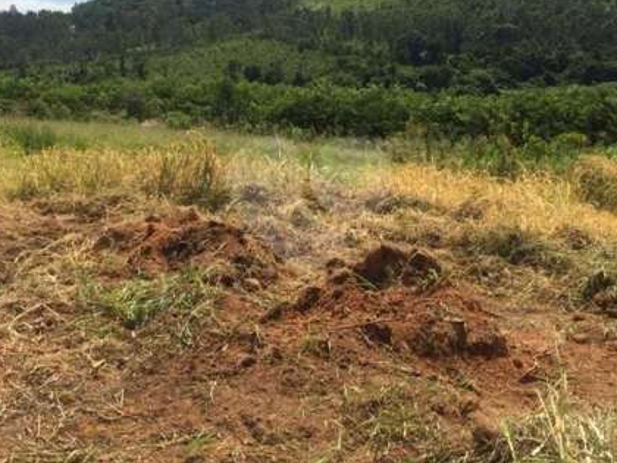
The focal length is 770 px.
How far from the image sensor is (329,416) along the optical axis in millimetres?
2897

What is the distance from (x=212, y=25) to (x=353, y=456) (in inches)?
3063

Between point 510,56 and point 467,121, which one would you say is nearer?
point 467,121

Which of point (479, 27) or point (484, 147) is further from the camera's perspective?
point (479, 27)

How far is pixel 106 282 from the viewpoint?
409 centimetres

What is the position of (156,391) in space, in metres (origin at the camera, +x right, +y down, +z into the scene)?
(-0.61, 0.64, 3.11)

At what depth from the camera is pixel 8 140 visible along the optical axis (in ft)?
35.3

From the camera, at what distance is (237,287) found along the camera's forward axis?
13.2ft

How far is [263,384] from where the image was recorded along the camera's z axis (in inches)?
122

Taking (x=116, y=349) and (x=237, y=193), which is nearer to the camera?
(x=116, y=349)

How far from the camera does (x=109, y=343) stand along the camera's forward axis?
3.48 m

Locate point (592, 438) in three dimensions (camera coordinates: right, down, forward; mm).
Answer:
(881, 641, 2403)

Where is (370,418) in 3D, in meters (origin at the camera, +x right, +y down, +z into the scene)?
(0.23, 0.68, 2.82)

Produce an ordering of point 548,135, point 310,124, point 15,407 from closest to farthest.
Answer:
point 15,407
point 548,135
point 310,124

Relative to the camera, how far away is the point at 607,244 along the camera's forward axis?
4.83 metres

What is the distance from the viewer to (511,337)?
3657 millimetres

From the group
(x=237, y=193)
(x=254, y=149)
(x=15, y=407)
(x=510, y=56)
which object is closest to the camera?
(x=15, y=407)

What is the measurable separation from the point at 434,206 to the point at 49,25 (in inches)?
2998

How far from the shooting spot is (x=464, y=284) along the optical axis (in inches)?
172

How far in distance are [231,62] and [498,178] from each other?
57.3m

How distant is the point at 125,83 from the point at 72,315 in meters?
39.4

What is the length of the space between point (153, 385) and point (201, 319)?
0.51 metres

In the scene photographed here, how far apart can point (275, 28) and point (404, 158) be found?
68.6 metres
